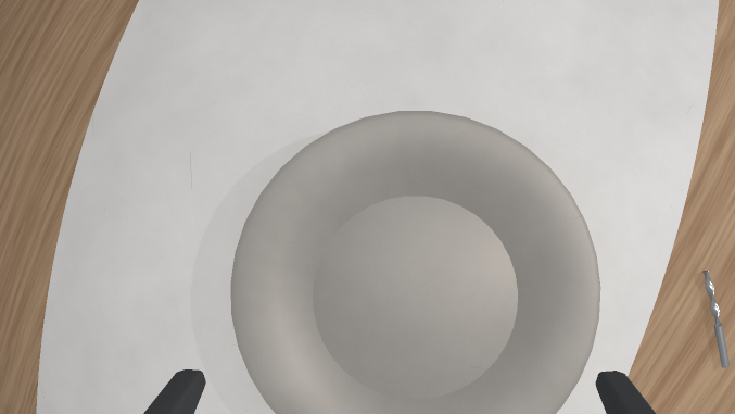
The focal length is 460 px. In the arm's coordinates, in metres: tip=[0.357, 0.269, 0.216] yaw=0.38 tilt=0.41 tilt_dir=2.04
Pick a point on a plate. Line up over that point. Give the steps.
Plate: at (415, 293)
Going straight down, the gripper lands at: (413, 291)
Offset right in the picture ≈ 0.002 m
Offset up in the picture ≈ -0.001 m
Picture right, in the arm's axes = (cos(yaw), sin(yaw)) = (cos(0.38), sin(0.38)) = (0.929, 0.371)
Picture up, in the arm's axes = (-sin(yaw), cos(yaw)) = (-0.371, 0.929)
Move = offset right × picture right + offset up × picture up = 0.002 × (0.929, 0.371) + (-0.001) × (-0.371, 0.929) = (0.002, 0.000) m
Goal = tip + move = (0.357, 0.269) + (0.002, 0.000) = (0.359, 0.269) m
Distance to move = √(0.002² + 0.000²) = 0.002 m
Lined up before moving (within 0.02 m)? 0.002 < 0.02, so yes
